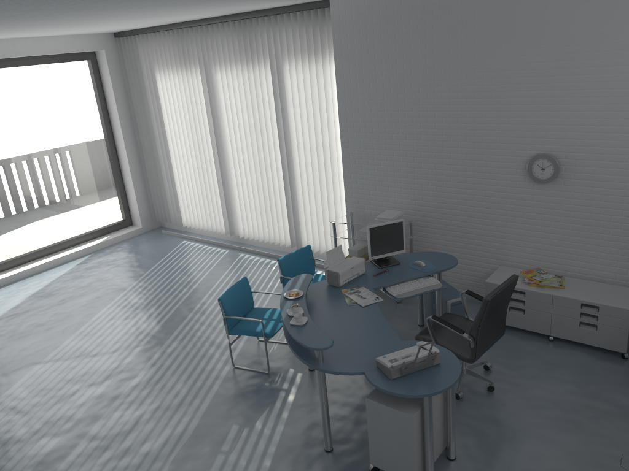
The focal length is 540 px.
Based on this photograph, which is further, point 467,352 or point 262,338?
point 262,338

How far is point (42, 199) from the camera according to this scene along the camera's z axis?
8168 millimetres

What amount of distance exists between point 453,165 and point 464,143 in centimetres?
26

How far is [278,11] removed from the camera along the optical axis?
6315mm

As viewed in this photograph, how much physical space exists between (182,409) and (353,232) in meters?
2.76

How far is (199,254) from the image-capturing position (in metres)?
8.00

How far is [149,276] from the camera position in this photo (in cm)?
738

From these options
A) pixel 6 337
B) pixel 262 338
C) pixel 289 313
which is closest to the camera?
pixel 289 313

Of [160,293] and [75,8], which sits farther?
[160,293]

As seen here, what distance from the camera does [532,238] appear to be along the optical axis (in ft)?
17.3

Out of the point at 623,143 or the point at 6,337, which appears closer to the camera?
the point at 623,143

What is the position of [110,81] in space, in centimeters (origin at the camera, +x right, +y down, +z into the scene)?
(-316, -239, 843)

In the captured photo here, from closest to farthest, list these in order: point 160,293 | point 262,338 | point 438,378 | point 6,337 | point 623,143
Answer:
1. point 438,378
2. point 623,143
3. point 262,338
4. point 6,337
5. point 160,293

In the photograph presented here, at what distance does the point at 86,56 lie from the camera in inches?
328

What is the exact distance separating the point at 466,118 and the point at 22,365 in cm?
505

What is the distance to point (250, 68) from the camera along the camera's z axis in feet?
22.7

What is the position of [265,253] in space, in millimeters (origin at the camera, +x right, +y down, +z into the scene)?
(-691, 256, 7703)

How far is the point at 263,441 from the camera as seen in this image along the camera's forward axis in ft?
13.4

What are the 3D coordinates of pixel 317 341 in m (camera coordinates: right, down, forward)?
(0.02, 0.71, 3.64)

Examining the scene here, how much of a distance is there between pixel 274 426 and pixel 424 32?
12.7 feet

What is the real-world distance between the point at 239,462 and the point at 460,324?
208cm

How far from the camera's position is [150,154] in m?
8.83

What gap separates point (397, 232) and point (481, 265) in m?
1.24
